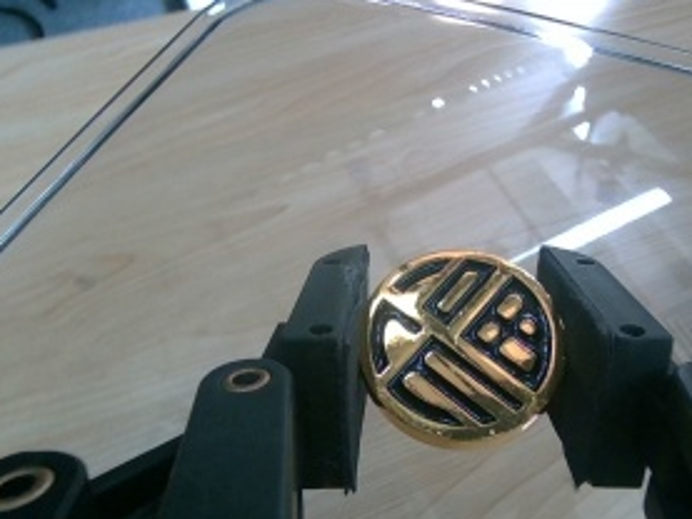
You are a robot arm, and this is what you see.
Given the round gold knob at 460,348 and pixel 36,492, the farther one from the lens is the round gold knob at 460,348.
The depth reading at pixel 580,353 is 80 mm.
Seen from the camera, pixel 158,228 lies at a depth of 261 mm.
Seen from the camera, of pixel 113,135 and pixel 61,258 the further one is pixel 113,135.
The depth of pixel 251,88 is 324 mm.
